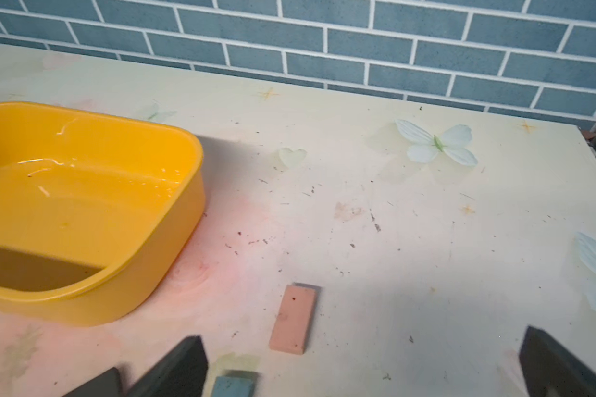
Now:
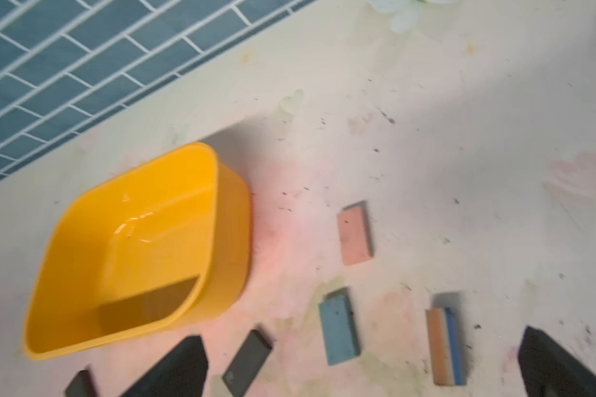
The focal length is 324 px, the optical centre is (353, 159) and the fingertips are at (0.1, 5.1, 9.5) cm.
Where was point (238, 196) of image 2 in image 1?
[193, 209]
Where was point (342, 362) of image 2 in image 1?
out of view
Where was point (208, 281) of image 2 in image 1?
[105, 281]
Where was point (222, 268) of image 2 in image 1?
[129, 275]
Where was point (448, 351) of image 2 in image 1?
out of view
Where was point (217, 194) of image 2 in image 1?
[178, 195]
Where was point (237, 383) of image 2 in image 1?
out of view
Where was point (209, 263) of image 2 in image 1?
[125, 262]
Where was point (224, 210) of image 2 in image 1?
[173, 215]
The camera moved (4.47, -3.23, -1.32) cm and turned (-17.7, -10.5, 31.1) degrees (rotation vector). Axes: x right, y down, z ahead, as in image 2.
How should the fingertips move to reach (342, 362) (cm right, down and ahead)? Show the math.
In image 1: out of view, so can't triangulate
Depth by eye ~ 24.8 cm
Right of the camera ~ -0.8 cm
Down from the camera ~ 14.4 cm
Offset = (right, down, depth) - fingertips = (-0.8, 14.4, 24.8) - (0.1, 5.1, 9.5) = (-0.9, 9.3, 15.3) cm
Would closing now pinch that exact spot? no
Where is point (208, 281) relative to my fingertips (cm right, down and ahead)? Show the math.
In image 1: (105, 281)
Lens distortion: small
Without the rotation = (105, 281) rotated by (17.7, 10.5, -31.1) degrees = (259, 248)
Parallax in x = 259 - 208 = 51 px
Pixels from centre = 259 - 353 = -94 px
Depth = (focal length * move right - pixels from centre * move ahead) / parallax = (324 * 4.47 - (-94) * (-1.32)) / 51 = (1448.28 - 124.08) / 51 = 1324.2 / 51 = 26.0 cm
Right of the camera ~ -11.7 cm
Down from the camera ~ 9.2 cm
Offset = (right, down, depth) - fingertips = (-11.7, 9.2, 26.0) - (0.1, 5.1, 9.5) = (-11.8, 4.1, 16.5) cm
Would closing now pinch that exact spot? no
